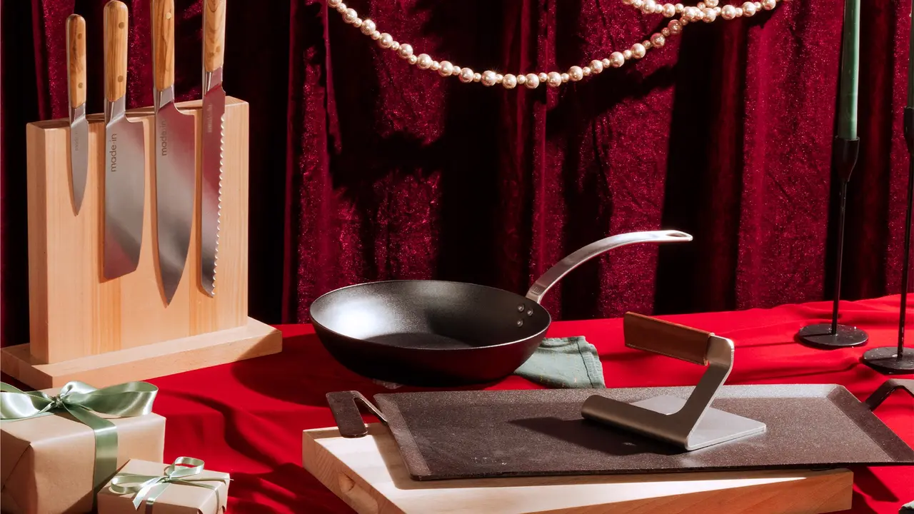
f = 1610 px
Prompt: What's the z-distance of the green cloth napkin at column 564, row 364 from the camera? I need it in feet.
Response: The z-distance from the camera to the green cloth napkin at column 564, row 364 is 6.2 ft.

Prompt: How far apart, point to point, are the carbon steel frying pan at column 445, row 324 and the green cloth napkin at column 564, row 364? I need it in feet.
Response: Going straight from the carbon steel frying pan at column 445, row 324 to the green cloth napkin at column 564, row 364 covers 0.5 ft.

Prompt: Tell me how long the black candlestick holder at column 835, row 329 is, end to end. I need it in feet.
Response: The estimated length of the black candlestick holder at column 835, row 329 is 0.9 ft.

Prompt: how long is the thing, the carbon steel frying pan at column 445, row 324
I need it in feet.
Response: Based on the photo, the length of the carbon steel frying pan at column 445, row 324 is estimated at 1.5 ft.

